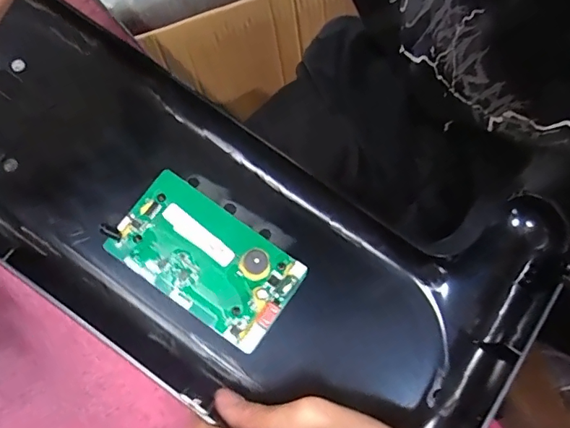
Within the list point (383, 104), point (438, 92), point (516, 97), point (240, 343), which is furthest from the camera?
point (383, 104)

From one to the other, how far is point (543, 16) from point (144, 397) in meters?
0.310

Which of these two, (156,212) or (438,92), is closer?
(156,212)

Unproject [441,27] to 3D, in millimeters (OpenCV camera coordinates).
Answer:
(110, -131, 338)

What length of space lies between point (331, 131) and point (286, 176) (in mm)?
188

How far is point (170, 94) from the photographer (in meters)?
0.304

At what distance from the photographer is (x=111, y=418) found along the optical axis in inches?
10.92

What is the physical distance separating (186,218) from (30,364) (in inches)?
4.90

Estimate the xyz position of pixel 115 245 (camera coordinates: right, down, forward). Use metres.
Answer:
(-0.100, 0.019, 0.283)

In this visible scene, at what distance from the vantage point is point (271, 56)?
660 mm

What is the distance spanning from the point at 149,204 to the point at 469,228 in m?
0.192

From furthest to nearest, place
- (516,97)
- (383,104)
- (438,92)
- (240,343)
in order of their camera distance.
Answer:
(383,104) → (438,92) → (516,97) → (240,343)

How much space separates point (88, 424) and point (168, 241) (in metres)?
0.113

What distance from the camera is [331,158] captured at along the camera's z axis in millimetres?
463

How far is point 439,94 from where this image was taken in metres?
0.374

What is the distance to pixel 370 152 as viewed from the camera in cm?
45.6

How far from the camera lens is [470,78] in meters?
0.326

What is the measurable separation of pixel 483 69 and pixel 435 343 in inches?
6.93

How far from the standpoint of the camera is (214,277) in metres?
0.282

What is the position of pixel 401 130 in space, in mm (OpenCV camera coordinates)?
(108, -78, 448)

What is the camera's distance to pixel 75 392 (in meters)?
0.280

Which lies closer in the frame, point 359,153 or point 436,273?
point 436,273

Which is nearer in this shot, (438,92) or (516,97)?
(516,97)
